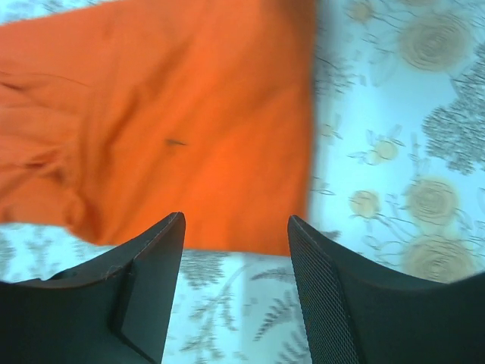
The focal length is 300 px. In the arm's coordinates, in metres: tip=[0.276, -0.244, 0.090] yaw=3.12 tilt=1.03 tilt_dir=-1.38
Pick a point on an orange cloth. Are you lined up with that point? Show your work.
Orange cloth: at (147, 109)
Where the gripper would land if lowered vertically: (263, 221)
Offset right in the image ≈ -0.094 m
Offset up in the image ≈ 0.089 m
Image right, in the arm's axes = (cos(yaw), sin(yaw)) = (cos(3.12), sin(3.12)) = (-1.000, 0.022)
Image up, in the arm's axes = (-sin(yaw), cos(yaw)) = (-0.022, -1.000)
Move = offset right · image right + offset up · image up = -0.094 · (-1.000, 0.022) + 0.089 · (-0.022, -1.000) = (0.092, -0.091) m
Target = tip + move = (0.276, -0.244) + (0.092, -0.091) = (0.368, -0.335) m
Length of the move = √(0.092² + (-0.091)²) = 0.129 m
Lined up (within 0.02 m)? 0.129 ≥ 0.02, so no
